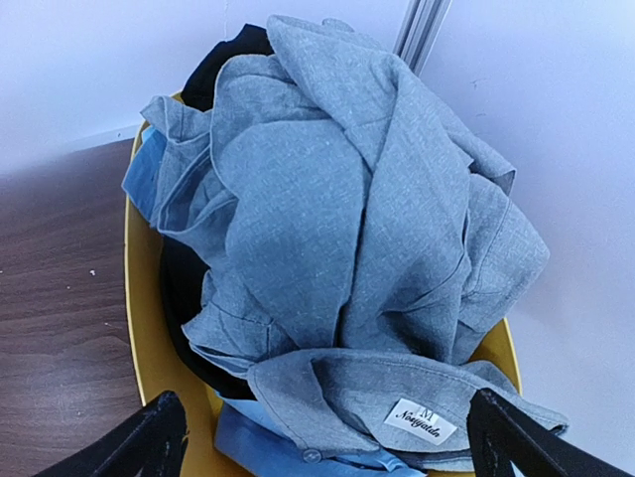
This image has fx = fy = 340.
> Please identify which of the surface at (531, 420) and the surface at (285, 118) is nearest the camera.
the surface at (531, 420)
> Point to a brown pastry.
brown pastry not found
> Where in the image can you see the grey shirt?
(337, 229)
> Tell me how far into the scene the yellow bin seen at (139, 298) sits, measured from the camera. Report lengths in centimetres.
17.0 cm
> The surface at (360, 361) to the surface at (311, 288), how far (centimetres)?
3.6 cm
